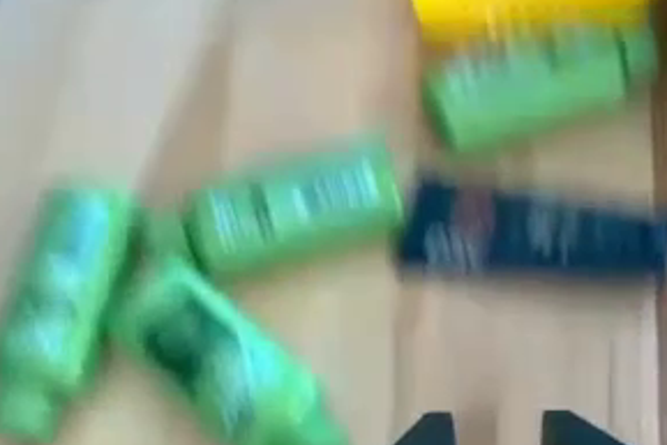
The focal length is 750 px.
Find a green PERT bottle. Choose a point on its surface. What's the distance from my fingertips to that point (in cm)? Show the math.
Where the fingertips would meet: at (510, 436), depth ~ 10.9 cm
Green PERT bottle: at (183, 330), depth ~ 26.0 cm
Forward = object depth - fingertip depth = 26.0 - 10.9 = 15.1 cm
Right of the fingertips ~ -9.9 cm
Down from the fingertips ~ -1.1 cm
Straight-line distance = sqrt(forward**2 + right**2 + down**2) = sqrt(15.1**2 + (-9.9)**2 + (-1.1)**2) = 18.1 cm
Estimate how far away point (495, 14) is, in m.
0.311
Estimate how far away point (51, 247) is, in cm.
27.5
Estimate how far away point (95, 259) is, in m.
0.273
